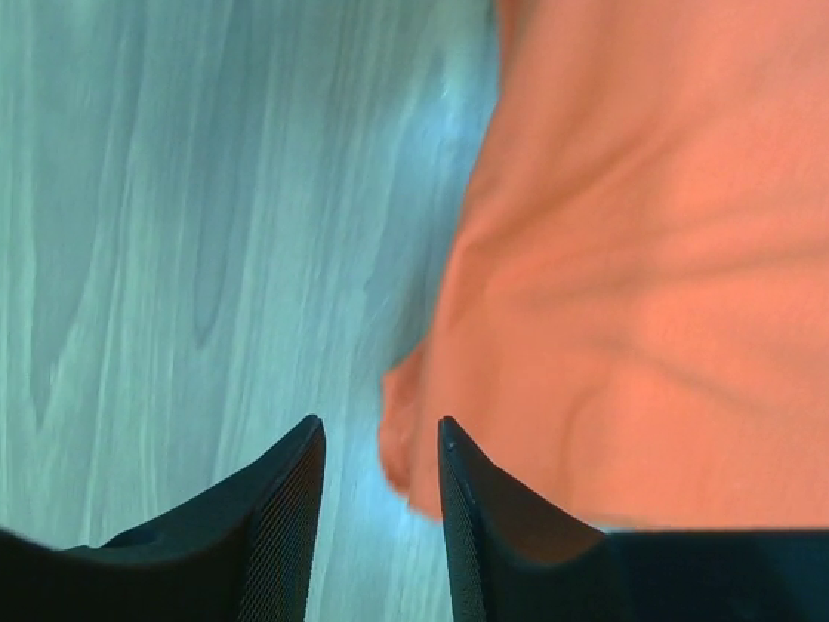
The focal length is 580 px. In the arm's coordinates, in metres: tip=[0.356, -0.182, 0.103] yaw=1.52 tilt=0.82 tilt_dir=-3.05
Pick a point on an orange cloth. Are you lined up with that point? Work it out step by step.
Orange cloth: pixel (650, 338)
Spot straight below the gripper: (420, 380)
Error right in the picture ≈ 0.089 m
Error up in the picture ≈ 0.016 m
Picture right, in the arm's axes = (cos(yaw), sin(yaw)) = (cos(1.52), sin(1.52)) = (0.051, 0.999)
Picture up, in the arm's axes = (-sin(yaw), cos(yaw)) = (-0.999, 0.051)
Move = error right * picture right + error up * picture up = 0.089 * (0.051, 0.999) + 0.016 * (-0.999, 0.051) = (-0.011, 0.090) m
Goal = tip + move = (0.356, -0.182) + (-0.011, 0.090) = (0.345, -0.092) m
Distance to move = sqrt((-0.011)^2 + 0.090^2) = 0.091 m
Lined up (within 0.02 m)? 0.091 >= 0.02, so no
